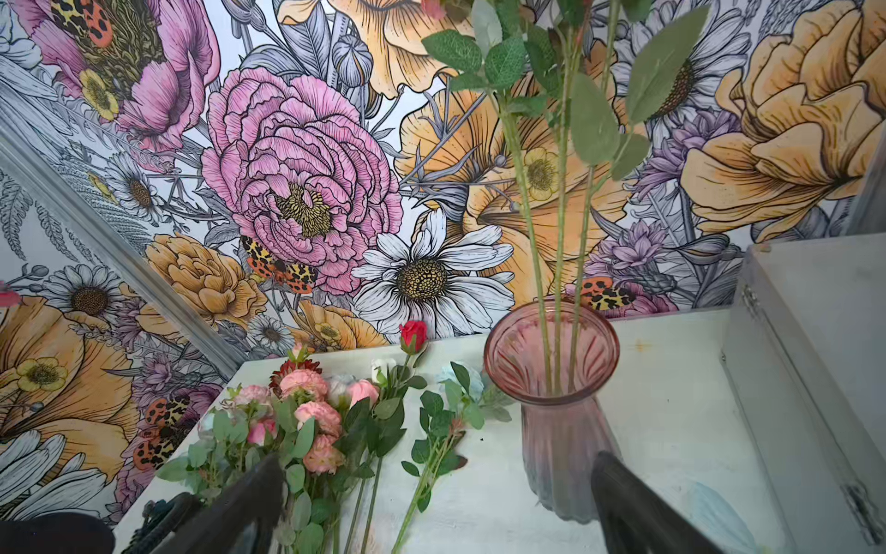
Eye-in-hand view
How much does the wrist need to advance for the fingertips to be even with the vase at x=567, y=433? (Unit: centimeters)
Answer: Around 11.8 cm forward.
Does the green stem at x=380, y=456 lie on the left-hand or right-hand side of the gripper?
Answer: left
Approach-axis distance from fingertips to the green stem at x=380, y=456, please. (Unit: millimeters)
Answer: It's 251 mm.
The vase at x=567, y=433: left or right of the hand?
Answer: Right, as far as I can tell.
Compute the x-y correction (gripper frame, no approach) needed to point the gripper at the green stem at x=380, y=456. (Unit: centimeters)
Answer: The gripper should go 8.6 cm left and 33.2 cm down.
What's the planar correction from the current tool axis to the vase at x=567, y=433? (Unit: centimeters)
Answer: In the gripper frame, pointing the fingers straight at the vase at x=567, y=433 calls for a shift of 10.8 cm right and 12.6 cm down.
